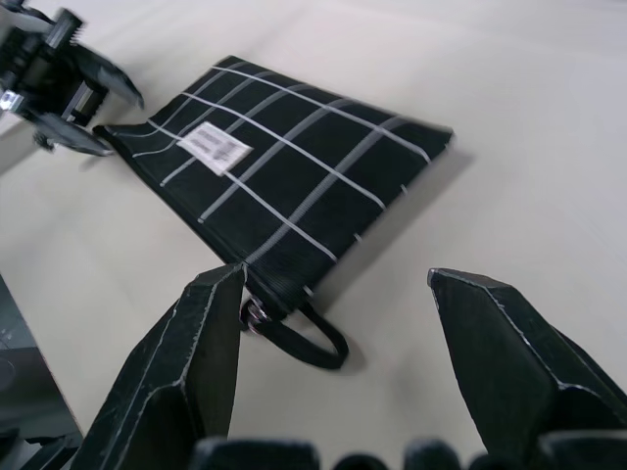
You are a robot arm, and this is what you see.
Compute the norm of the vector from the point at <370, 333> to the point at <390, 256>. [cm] 4.1 centimetres
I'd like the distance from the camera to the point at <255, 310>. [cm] 18.9 centimetres
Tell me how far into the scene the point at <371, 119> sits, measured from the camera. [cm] 23.6 centimetres
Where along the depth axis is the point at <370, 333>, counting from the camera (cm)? 17.7 centimetres
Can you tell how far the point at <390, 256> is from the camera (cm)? 19.5 centimetres
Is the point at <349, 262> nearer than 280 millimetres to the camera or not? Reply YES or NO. YES
